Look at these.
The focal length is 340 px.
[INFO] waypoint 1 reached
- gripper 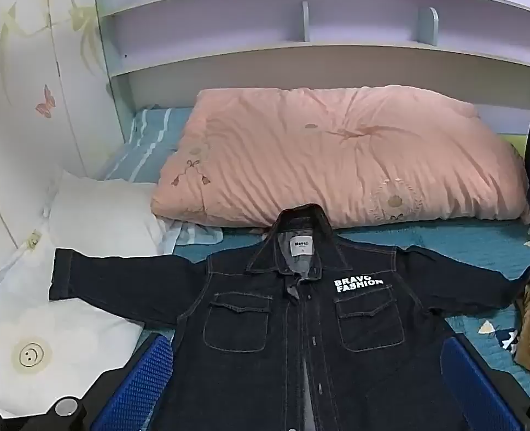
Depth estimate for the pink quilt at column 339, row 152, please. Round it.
30 inches
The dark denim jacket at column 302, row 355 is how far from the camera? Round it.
21 inches
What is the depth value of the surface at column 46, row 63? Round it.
30 inches
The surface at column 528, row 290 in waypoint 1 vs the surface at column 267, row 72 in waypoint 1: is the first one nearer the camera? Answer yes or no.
yes
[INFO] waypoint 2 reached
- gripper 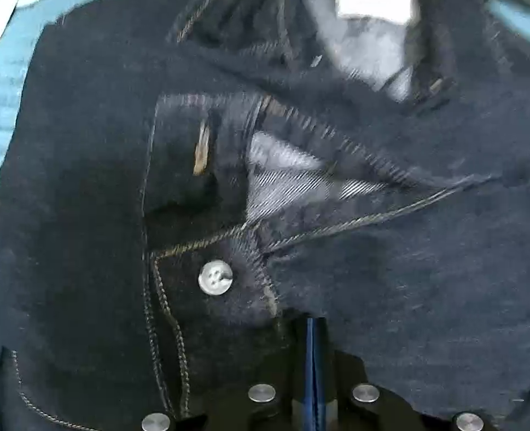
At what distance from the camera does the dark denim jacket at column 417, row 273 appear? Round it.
5 inches
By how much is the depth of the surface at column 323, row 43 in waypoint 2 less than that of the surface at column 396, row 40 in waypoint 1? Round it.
35 inches
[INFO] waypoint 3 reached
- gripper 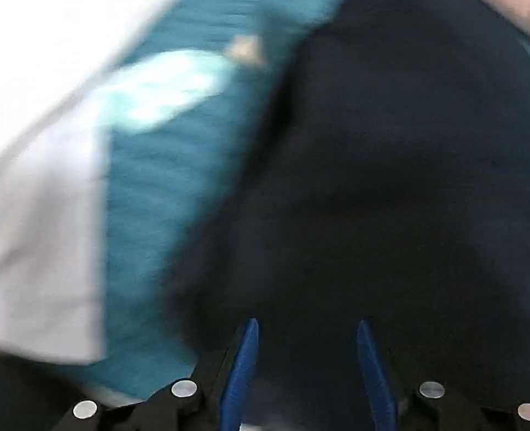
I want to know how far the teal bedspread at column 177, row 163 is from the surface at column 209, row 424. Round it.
9 inches
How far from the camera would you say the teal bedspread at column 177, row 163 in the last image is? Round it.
10 inches
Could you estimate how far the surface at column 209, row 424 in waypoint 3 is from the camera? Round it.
3 inches
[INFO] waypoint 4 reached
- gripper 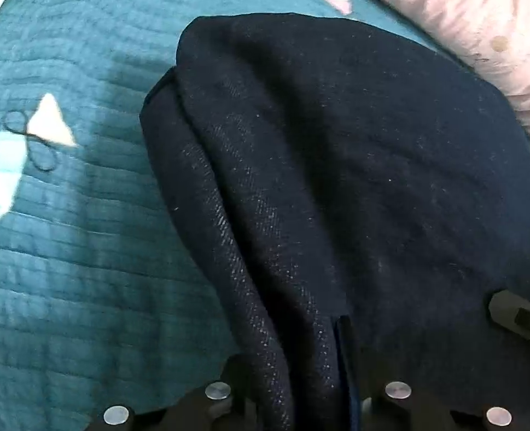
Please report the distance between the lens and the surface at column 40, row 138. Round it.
8 inches
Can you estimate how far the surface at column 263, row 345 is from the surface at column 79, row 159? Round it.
8 inches
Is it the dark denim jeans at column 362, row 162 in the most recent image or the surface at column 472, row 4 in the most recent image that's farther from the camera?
the surface at column 472, row 4 in the most recent image
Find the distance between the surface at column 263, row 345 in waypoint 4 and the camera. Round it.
3 inches
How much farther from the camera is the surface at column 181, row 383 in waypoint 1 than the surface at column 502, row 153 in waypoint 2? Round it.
14 inches
